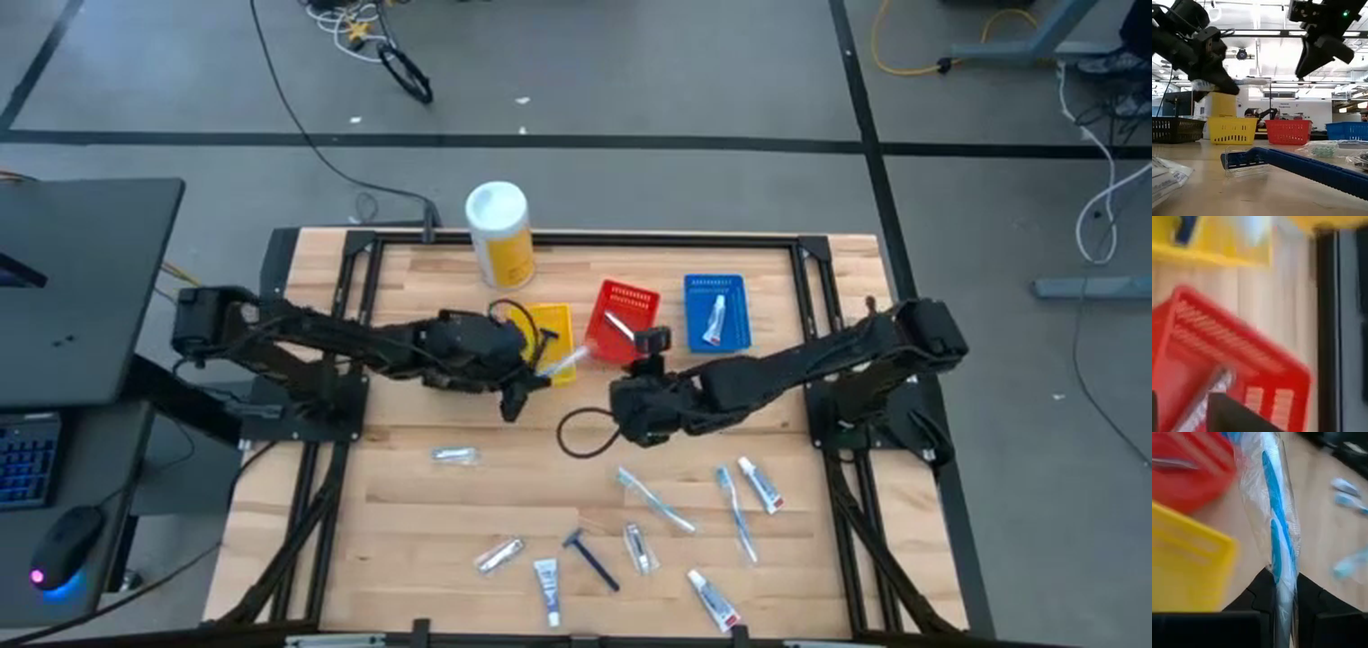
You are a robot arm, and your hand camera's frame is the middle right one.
Figure out whether the point at x=1334, y=308 or the point at x=1265, y=402 is nearer the camera.
Options: the point at x=1265, y=402 | the point at x=1334, y=308
the point at x=1265, y=402
Depth of the point at x=1295, y=234 from the viewer?
Options: 11.7 centimetres | 43.4 centimetres | 22.6 centimetres | 6.1 centimetres
43.4 centimetres
Give me the depth of the point at x=1265, y=253.
Options: 58.9 centimetres | 30.9 centimetres
30.9 centimetres
What's the z-distance of the point at x=1274, y=396 from the camera?
Options: 8.5 centimetres | 16.9 centimetres | 33.9 centimetres
33.9 centimetres
